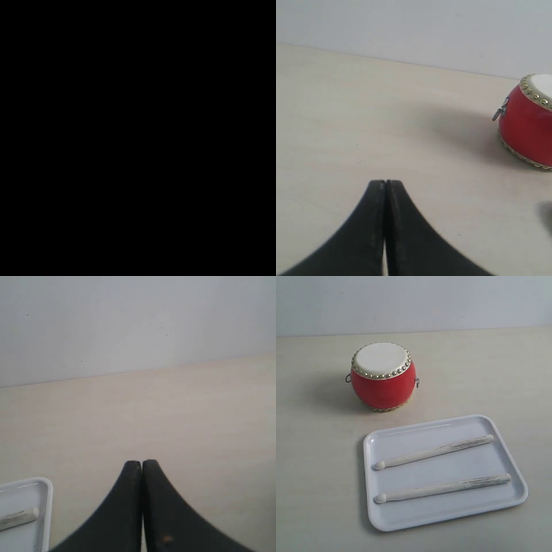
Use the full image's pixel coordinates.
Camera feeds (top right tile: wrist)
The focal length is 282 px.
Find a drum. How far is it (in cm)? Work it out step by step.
Pixel: (539, 123)
Endpoints: (531, 75), (531, 164)
Apparent size = 164 - 75 = 89 px
Actual size ≈ 13.5 cm
Depth = focal length × actual size / apparent size = 282 × 13.5 / 89 = 42.8 cm
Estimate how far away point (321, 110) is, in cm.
47.2
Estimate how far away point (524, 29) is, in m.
0.633
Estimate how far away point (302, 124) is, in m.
0.433
